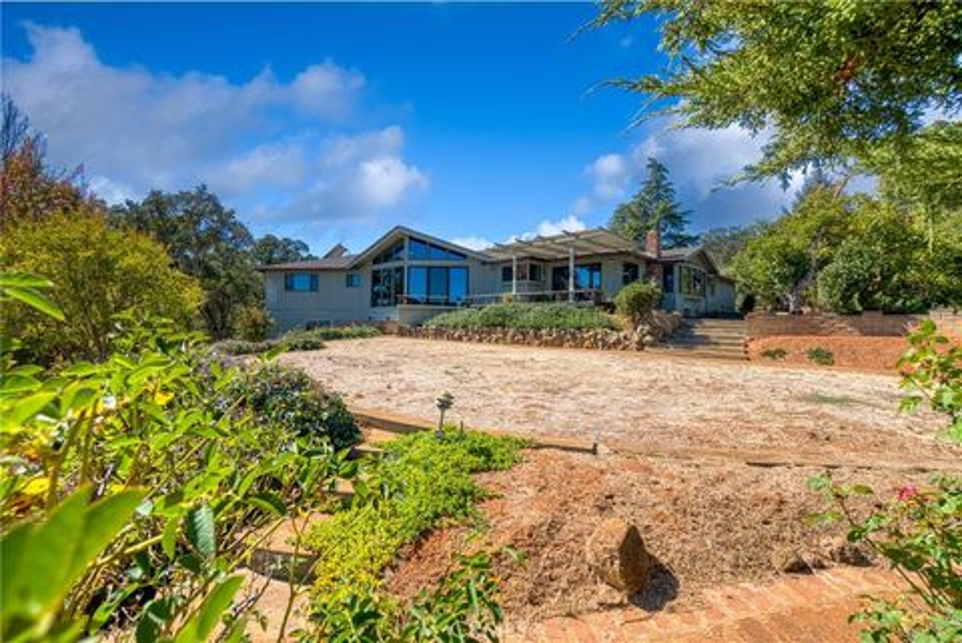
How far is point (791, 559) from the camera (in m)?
3.61
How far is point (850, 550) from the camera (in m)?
3.69
